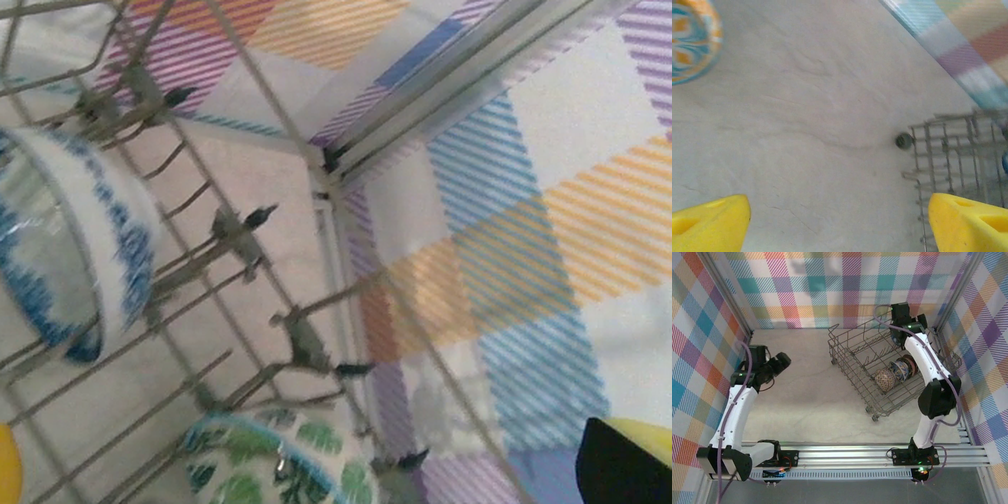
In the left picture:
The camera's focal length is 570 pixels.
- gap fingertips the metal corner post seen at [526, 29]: 39.8 centimetres.
